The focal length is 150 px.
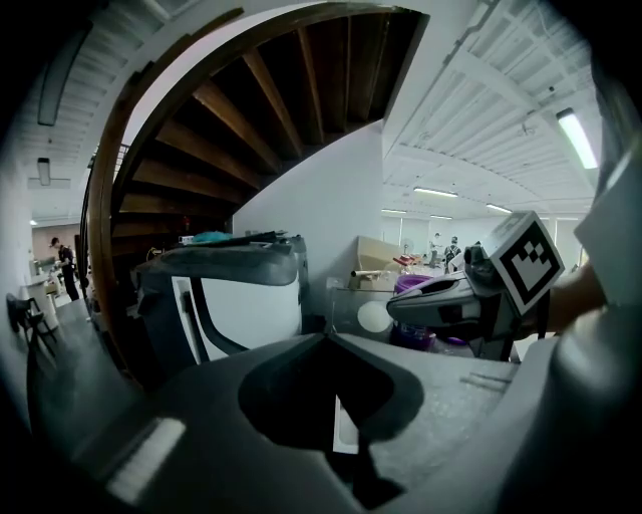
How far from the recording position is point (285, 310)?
0.486 m

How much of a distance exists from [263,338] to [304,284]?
0.890 metres

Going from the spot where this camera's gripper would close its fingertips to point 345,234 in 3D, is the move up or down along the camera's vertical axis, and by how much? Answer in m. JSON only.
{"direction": "up", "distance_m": 0.322}

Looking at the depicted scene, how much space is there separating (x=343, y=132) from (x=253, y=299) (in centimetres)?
174.9

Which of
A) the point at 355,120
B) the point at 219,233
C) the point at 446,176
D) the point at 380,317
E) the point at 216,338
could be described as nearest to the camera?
the point at 380,317

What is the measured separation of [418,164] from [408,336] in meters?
3.187

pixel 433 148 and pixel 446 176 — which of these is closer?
pixel 433 148

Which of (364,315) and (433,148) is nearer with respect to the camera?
(364,315)

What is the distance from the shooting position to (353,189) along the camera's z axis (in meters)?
1.518

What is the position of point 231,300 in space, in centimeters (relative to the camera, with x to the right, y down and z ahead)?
(-26.1, 11.9, 38.8)

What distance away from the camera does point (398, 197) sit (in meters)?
4.007

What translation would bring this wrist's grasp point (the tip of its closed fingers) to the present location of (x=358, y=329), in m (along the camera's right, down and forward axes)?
(0.100, 0.160, 0.319)

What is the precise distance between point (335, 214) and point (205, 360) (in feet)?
5.077

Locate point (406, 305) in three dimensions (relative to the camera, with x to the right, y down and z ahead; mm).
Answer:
(96, 53, 156)

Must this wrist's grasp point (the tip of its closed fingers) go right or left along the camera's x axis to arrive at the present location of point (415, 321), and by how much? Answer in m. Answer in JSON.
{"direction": "right", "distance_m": 0.097}

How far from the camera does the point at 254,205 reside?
61.90 inches

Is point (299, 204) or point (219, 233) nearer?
point (219, 233)

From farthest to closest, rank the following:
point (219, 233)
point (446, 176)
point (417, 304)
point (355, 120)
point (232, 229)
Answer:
point (446, 176)
point (232, 229)
point (355, 120)
point (219, 233)
point (417, 304)

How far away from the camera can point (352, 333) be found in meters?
0.407

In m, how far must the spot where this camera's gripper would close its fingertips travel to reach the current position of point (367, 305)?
0.107

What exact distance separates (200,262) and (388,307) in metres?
0.492

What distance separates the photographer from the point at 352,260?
1.671 metres

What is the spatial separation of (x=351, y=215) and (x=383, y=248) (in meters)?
0.493

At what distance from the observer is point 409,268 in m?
1.031

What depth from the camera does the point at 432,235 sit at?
14.948 feet

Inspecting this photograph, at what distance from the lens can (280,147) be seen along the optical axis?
1.163 metres

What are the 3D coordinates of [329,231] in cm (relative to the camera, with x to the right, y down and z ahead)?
(7.2, -29.9, 161.4)
